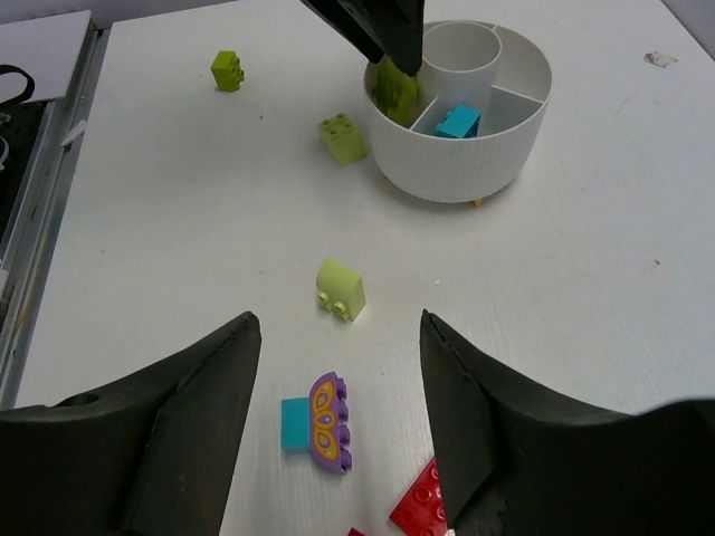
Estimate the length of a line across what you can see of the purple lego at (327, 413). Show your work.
True span ≈ 6.2 cm
Edges: (325, 375), (331, 471)
Apparent span = √((331 − 325)² + (471 − 375)²) = 96 px
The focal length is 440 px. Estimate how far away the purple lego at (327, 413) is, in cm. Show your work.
Distance from the camera = focal length × true span / apparent span = 440 × 6.2 / 96 = 28.4 cm
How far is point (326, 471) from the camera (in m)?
0.301
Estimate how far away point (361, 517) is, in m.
0.285
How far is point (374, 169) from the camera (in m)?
0.432
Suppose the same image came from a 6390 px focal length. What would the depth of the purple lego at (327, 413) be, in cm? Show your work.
Distance from the camera = focal length × true span / apparent span = 6390 × 6.2 / 96 = 412.7 cm
